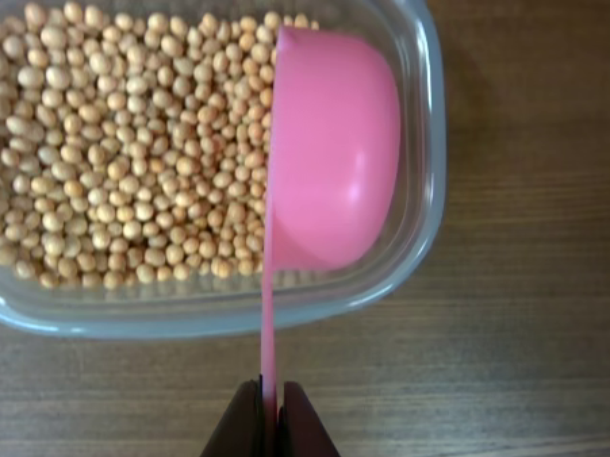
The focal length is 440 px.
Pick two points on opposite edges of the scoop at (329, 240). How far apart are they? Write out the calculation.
Real span ~ 2.5 cm
Edge pixels: (265, 236), (373, 243)
Span in the image = sqrt((373 - 265)**2 + (243 - 236)**2) = 108 px
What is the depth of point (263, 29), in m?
0.159
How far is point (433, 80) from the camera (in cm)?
13.4
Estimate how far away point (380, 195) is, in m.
0.093
